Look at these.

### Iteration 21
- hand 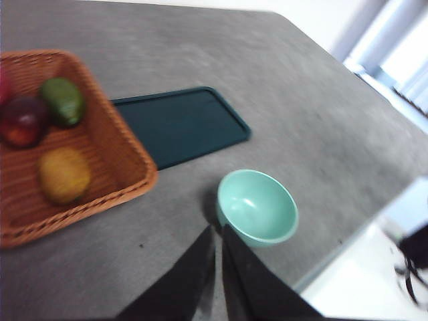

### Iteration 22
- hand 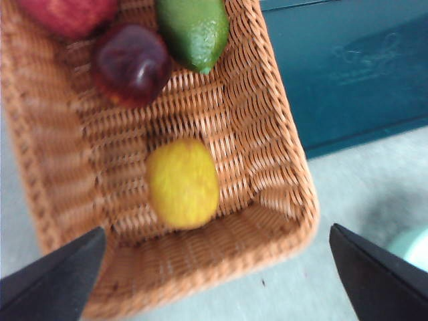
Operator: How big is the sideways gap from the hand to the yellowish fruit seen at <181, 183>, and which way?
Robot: Left by 28 mm.
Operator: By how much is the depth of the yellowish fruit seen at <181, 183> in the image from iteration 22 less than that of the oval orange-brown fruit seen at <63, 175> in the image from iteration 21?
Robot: 129 mm.
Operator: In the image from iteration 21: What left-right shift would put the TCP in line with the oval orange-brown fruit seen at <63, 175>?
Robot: Left by 181 mm.
